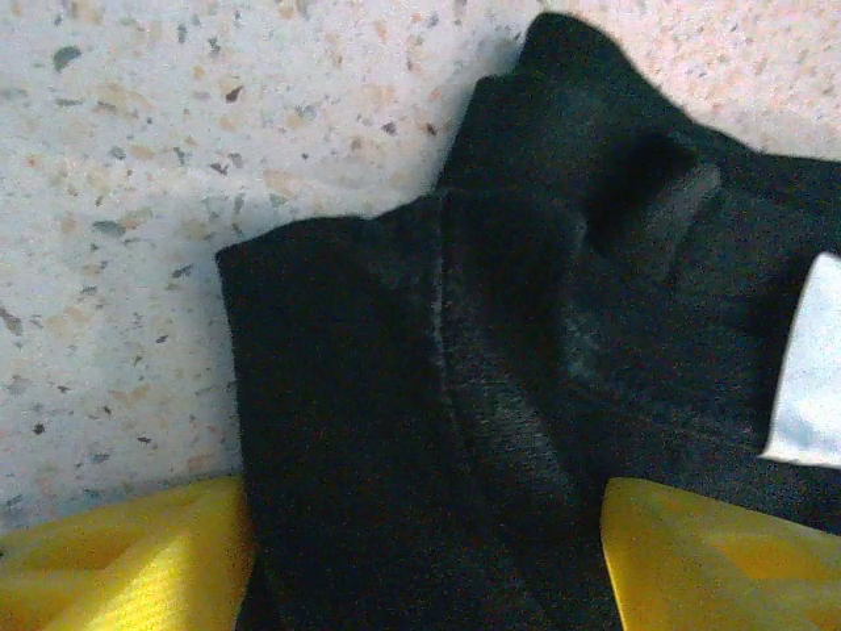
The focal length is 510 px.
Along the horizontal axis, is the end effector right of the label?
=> No.
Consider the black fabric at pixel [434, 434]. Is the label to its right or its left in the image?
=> right
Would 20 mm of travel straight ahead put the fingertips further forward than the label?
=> No.
